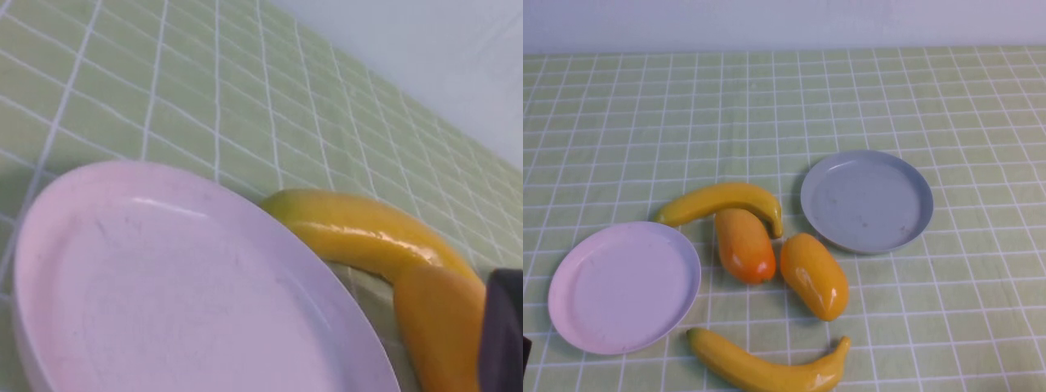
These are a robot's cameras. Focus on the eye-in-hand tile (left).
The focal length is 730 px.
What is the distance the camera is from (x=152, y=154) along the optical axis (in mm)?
408

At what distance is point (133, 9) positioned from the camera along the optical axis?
21.00 inches

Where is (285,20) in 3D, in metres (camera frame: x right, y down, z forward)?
(0.024, -0.183, 0.752)

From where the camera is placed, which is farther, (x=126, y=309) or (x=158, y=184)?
(x=158, y=184)

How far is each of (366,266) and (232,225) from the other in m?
0.11

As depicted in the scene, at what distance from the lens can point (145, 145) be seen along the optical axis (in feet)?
1.34

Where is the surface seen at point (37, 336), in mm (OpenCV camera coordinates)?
(-80, 50, 266)

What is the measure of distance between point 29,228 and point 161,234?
8.4 cm

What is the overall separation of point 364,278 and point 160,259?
161mm

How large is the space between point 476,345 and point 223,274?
0.14 meters

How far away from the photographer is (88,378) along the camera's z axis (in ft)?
0.88

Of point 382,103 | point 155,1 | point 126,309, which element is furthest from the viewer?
point 382,103

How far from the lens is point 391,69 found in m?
0.82

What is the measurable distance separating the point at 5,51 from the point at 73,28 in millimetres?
72

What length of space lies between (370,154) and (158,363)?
37.0 centimetres

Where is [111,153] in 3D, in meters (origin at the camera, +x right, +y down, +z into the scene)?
(-0.079, -0.023, 0.384)

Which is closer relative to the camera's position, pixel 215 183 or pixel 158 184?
pixel 158 184

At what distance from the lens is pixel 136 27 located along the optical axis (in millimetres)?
513

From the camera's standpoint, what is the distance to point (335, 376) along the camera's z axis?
0.35 metres

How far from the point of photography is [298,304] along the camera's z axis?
38.1 cm

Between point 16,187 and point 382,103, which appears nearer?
point 16,187

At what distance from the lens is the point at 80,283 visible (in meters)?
0.30

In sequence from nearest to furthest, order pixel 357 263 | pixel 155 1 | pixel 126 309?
1. pixel 126 309
2. pixel 357 263
3. pixel 155 1
